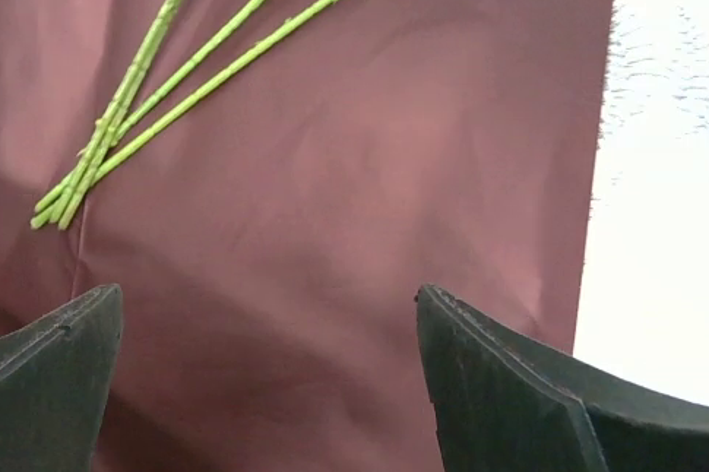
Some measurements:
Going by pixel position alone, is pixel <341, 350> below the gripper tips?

Yes.

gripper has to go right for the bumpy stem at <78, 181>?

No.

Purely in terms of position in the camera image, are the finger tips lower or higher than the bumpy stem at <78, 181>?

In the camera image, the finger tips appear lower than the bumpy stem at <78, 181>.

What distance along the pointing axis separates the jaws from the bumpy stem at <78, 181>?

140 millimeters or so.

